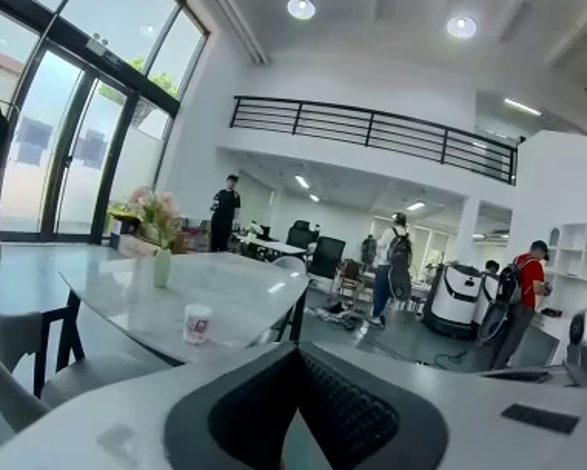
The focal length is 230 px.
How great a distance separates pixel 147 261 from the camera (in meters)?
0.90

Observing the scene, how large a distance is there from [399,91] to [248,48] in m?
3.43

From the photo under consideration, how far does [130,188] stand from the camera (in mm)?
3294

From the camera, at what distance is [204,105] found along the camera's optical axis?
13.086 ft

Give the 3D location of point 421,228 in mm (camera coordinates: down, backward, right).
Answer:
(-172, -6475, 3823)

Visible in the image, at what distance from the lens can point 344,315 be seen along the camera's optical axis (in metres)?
2.74

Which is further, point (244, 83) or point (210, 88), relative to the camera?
point (244, 83)

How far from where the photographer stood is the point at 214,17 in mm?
3322

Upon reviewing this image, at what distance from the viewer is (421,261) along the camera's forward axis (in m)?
6.47

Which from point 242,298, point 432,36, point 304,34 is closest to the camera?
point 242,298

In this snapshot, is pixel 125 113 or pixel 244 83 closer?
pixel 125 113

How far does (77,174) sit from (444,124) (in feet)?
20.21

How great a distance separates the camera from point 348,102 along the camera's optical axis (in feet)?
13.97

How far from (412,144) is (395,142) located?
13.50 inches

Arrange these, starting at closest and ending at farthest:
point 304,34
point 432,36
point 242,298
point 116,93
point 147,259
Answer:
point 242,298
point 147,259
point 116,93
point 432,36
point 304,34

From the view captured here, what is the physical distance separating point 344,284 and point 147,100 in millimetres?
4672

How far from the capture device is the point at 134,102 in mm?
2841

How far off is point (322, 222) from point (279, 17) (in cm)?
557.2

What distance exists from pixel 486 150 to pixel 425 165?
139.5 cm

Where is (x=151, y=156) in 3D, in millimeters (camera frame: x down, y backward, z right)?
(-1356, -3550, -2456)

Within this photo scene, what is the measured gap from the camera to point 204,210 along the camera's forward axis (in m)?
4.90

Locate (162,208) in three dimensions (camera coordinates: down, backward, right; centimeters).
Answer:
(-7.7, -64.1, -39.2)

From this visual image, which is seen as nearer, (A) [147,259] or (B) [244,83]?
(A) [147,259]
